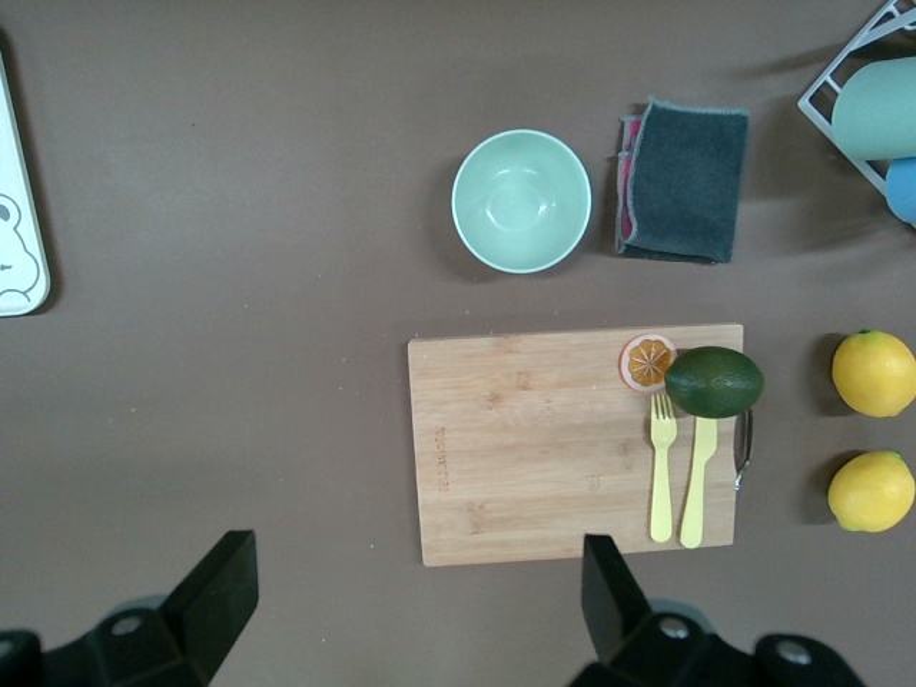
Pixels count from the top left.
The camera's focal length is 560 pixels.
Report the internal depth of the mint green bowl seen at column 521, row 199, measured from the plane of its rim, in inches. 1.5 inches
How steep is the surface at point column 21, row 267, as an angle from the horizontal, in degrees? 2°
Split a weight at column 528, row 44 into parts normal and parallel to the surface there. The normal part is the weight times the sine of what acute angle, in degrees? 90°
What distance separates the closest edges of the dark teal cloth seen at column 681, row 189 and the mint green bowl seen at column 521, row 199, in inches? 1.2 inches
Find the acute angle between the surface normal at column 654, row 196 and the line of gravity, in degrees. 17°
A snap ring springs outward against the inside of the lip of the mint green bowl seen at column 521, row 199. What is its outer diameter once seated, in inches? 4.3 inches
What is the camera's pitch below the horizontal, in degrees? 80°
